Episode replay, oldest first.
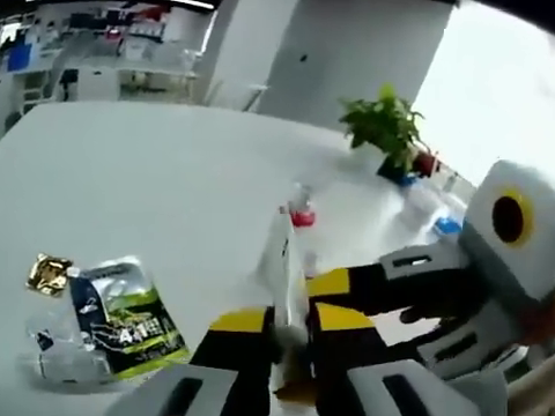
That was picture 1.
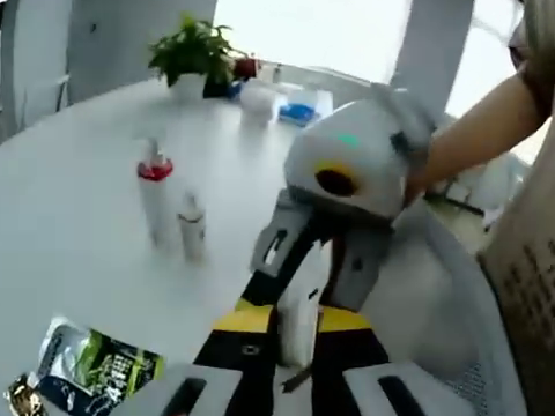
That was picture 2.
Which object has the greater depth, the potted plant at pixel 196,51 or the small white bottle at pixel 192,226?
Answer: the potted plant
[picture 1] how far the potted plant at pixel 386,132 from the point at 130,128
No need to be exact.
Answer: 903 mm
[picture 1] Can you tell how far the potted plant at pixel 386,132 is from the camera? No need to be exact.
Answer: 835 mm
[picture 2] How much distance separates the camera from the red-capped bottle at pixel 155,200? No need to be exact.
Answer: 259 mm
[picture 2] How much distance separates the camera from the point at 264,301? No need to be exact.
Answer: 155 mm
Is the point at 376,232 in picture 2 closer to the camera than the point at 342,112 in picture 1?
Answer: yep
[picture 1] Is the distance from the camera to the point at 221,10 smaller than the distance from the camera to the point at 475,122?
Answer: nope
